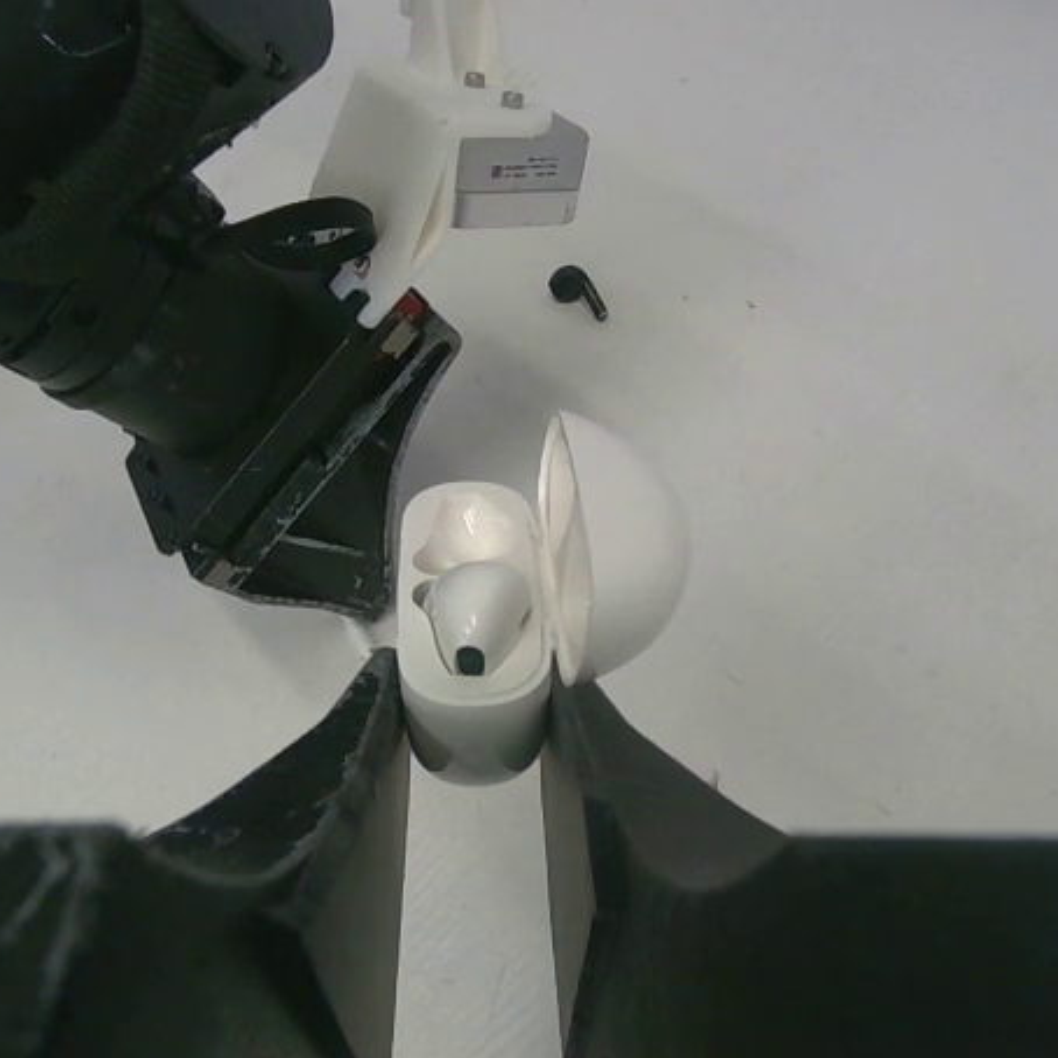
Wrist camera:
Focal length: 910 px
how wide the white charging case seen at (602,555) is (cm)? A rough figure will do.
Roughly 4 cm.

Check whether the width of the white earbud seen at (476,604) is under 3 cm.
yes

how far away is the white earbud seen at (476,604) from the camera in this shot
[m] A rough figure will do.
About 0.12 m.

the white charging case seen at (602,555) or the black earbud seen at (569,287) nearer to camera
the white charging case

